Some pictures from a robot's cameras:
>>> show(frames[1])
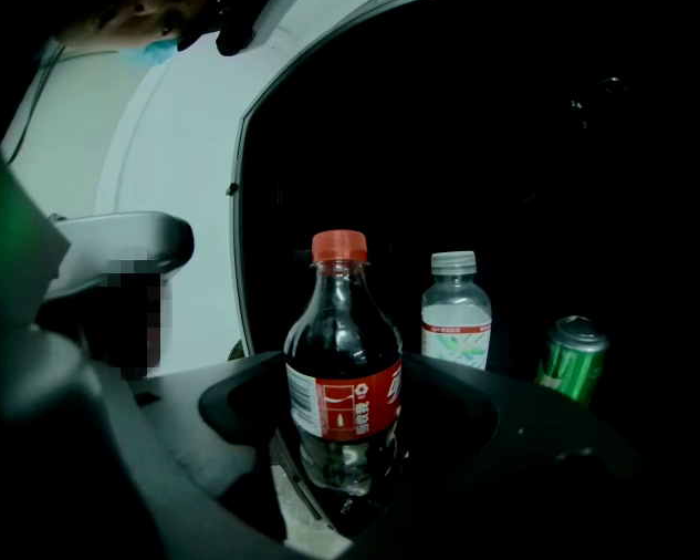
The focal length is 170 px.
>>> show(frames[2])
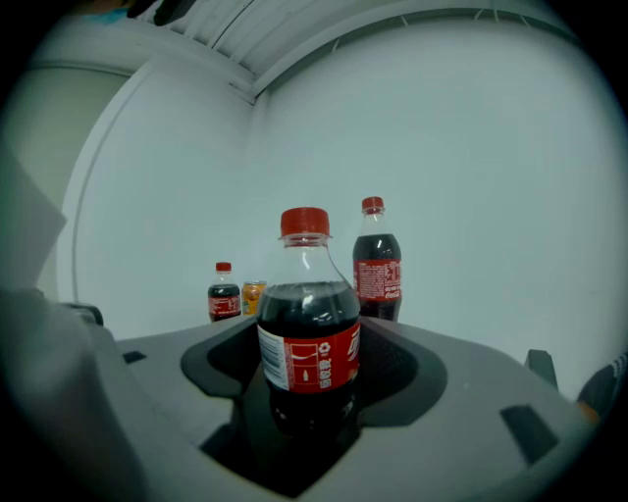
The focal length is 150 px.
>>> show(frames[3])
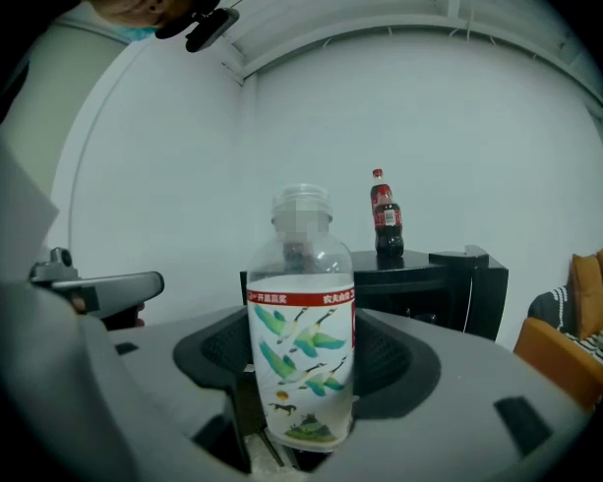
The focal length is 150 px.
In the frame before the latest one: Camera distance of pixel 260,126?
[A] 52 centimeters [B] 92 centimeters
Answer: [B] 92 centimeters
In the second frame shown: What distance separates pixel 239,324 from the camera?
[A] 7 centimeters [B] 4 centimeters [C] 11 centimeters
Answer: [A] 7 centimeters
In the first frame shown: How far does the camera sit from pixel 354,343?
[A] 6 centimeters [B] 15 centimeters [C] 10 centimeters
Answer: [A] 6 centimeters
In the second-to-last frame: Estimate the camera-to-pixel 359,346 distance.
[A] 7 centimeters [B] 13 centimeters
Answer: [A] 7 centimeters
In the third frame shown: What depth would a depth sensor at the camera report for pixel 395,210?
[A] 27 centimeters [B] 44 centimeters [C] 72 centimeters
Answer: [A] 27 centimeters
